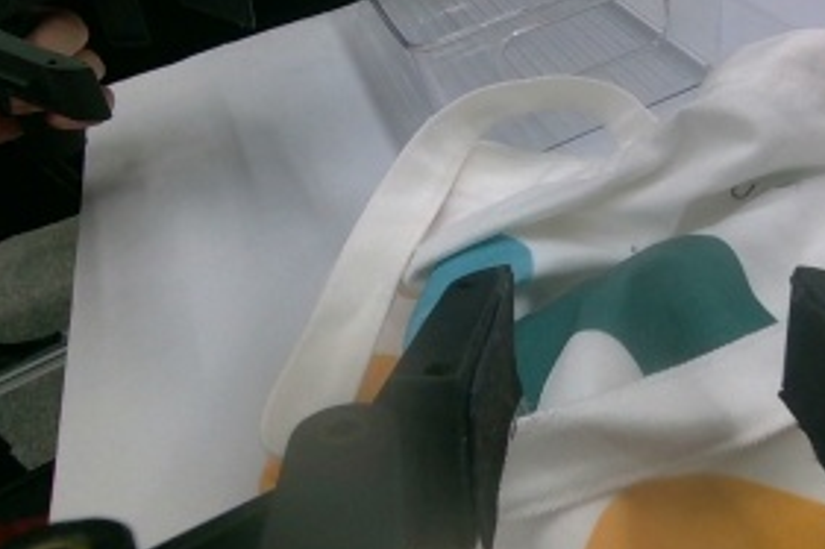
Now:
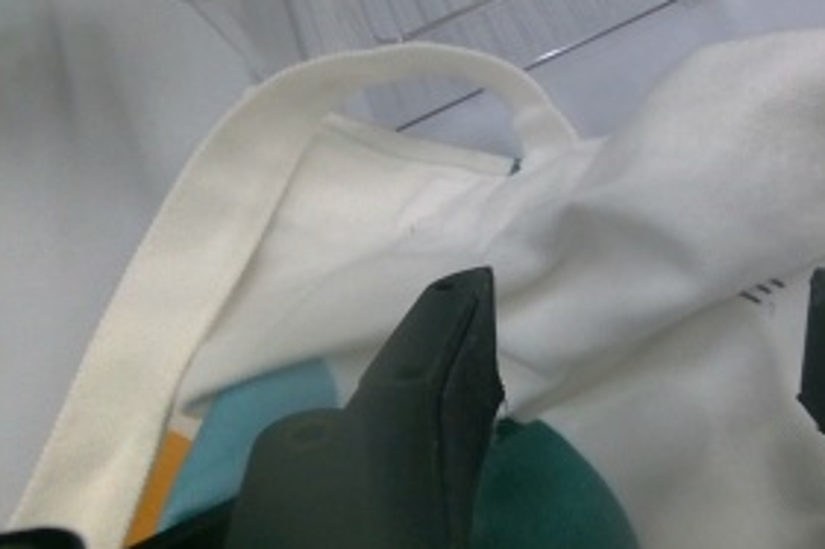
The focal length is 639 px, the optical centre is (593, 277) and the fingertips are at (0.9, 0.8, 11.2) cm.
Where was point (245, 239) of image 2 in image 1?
[437, 195]
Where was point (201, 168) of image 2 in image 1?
[414, 150]
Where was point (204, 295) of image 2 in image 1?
[417, 218]
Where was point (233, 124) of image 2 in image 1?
[434, 125]
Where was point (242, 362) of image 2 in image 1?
[447, 249]
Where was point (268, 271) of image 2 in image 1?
[450, 216]
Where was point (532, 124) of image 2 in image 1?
[627, 124]
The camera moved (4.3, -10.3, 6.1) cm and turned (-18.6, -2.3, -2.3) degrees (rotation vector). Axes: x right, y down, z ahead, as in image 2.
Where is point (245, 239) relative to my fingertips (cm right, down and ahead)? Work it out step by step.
Same point in image 1: (437, 195)
Lens distortion: small
Without the rotation = (437, 195) rotated by (18.6, 2.3, 2.3) degrees = (458, -38)
Parallax in y = -38 - 239 = -277 px
Pixels from centre = -38 - 277 = -315 px
Depth = (focal length * move down - pixels from centre * move ahead) / parallax = (639 * (-10.3) - (-315) * 6.1) / (-277) = (-6581.7 - (-1921.5)) / (-277) = -4660.2 / (-277) = 16.8 cm
Right of the camera = (x - centre x) * depth / focal length = (245 - 593) * 16.8 / 639 = -9.1 cm
Down from the camera = (y - centre y) * depth / focal length = (239 - 277) * 16.8 / 639 = -1.0 cm
Offset = (right, down, depth) - fingertips = (-9.1, -1.0, 16.8) - (0.9, 0.8, 11.2) = (-10.0, -1.8, 5.6) cm
Between the fingers? no
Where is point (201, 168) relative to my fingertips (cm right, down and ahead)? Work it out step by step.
Same point in image 1: (414, 150)
Lens distortion: small
Without the rotation = (414, 150) rotated by (18.6, 2.3, 2.3) degrees = (430, -95)
Parallax in y = -95 - 168 = -263 px
Pixels from centre = -95 - 277 = -372 px
Depth = (focal length * move down - pixels from centre * move ahead) / parallax = (639 * (-10.3) - (-372) * 6.1) / (-263) = (-6581.7 - (-2269.2)) / (-263) = -4312.5 / (-263) = 16.4 cm
Right of the camera = (x - centre x) * depth / focal length = (201 - 593) * 16.4 / 639 = -10.1 cm
Down from the camera = (y - centre y) * depth / focal length = (168 - 277) * 16.4 / 639 = -2.8 cm
Offset = (right, down, depth) - fingertips = (-10.1, -2.8, 16.4) - (0.9, 0.8, 11.2) = (-11.0, -3.6, 5.2) cm
Between the fingers? no
